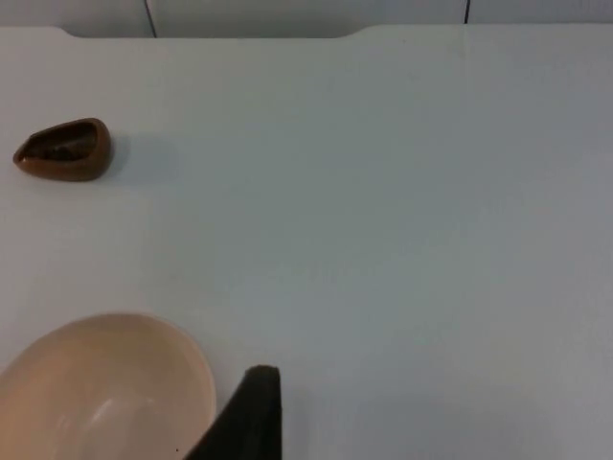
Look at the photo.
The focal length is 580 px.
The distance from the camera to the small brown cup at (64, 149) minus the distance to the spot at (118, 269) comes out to 9 centimeters.
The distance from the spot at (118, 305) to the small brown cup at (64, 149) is 21 centimeters.
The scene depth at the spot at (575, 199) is 52 centimeters.
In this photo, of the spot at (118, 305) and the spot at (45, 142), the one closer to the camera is the spot at (118, 305).
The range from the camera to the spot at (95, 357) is 42 centimeters.
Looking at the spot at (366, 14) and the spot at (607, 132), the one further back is the spot at (366, 14).
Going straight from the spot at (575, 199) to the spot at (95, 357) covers 42 centimeters.
